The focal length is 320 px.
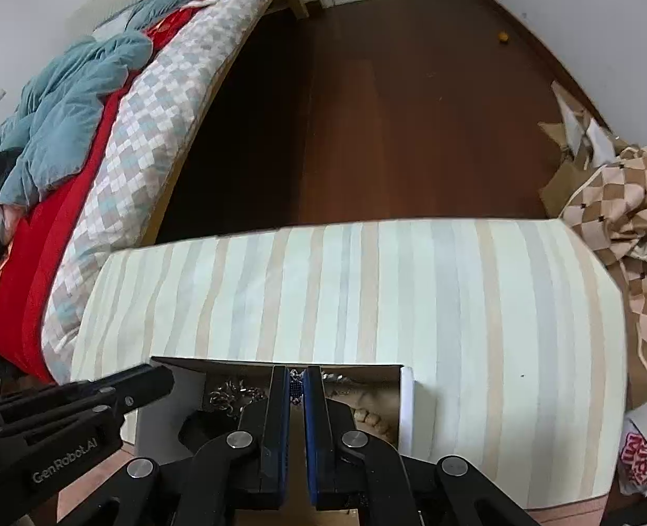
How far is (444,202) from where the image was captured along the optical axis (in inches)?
29.88

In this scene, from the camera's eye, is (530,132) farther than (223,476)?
Yes

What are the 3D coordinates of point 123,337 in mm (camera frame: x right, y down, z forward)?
(-224, 80, 304)

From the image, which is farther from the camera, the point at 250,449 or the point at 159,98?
the point at 159,98

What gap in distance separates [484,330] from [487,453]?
8.6cm

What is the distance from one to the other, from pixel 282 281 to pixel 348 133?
0.812 meters

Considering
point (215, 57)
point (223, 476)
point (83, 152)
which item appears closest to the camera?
point (223, 476)

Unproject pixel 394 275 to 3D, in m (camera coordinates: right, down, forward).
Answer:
(0.055, 0.009, 0.245)

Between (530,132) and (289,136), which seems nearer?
(530,132)

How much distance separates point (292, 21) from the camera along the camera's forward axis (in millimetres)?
1585

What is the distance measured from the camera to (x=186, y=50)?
0.616 metres

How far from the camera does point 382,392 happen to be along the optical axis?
0.207 meters

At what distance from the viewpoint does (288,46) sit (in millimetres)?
1400

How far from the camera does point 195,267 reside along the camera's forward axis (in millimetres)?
312

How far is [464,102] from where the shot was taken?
2.912 ft

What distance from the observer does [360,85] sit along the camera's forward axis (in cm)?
105.9

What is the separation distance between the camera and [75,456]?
2.98 inches

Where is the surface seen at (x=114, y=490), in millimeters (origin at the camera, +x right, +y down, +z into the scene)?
(-44, 48, 45)

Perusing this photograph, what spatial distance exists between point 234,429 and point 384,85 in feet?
3.798

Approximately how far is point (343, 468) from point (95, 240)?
47.8cm

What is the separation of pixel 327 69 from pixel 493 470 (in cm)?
138.5

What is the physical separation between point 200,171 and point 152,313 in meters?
0.918

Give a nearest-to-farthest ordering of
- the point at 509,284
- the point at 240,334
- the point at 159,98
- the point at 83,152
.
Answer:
the point at 509,284 → the point at 240,334 → the point at 83,152 → the point at 159,98
